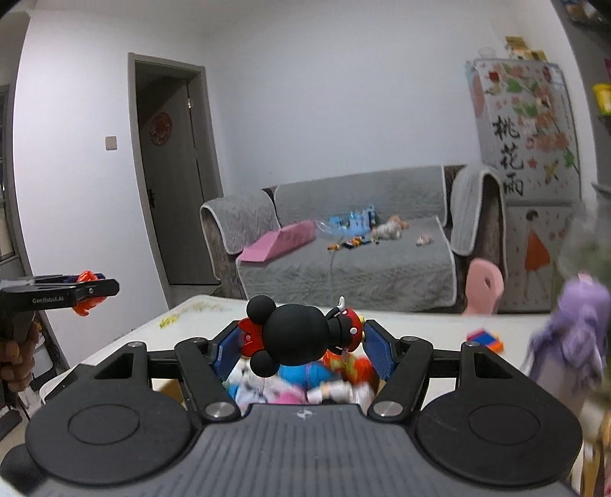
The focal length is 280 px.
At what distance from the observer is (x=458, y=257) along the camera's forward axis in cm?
103.7

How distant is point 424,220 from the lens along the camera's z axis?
1483 millimetres

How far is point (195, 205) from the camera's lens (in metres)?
2.240

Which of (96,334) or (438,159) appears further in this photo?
(438,159)

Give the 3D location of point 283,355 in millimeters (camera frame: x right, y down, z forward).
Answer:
(-9, 41, 119)

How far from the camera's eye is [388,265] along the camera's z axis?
1.168m

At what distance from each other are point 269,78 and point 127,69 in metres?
1.047

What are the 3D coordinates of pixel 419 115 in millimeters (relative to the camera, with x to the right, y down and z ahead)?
(710, -905, 1490)

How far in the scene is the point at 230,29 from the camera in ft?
5.687

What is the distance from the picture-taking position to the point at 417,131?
1.529 m

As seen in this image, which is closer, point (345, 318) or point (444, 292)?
point (345, 318)

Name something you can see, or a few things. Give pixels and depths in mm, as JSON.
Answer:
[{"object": "mouse toy", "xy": [296, 338], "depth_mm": 117}]

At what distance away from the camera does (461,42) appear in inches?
46.56

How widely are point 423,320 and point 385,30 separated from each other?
185.9 centimetres

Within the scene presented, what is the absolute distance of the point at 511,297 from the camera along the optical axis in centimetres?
113.2

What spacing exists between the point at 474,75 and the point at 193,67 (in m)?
2.041

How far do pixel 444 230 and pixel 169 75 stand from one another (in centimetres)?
234.5

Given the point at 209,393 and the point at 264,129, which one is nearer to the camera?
the point at 209,393
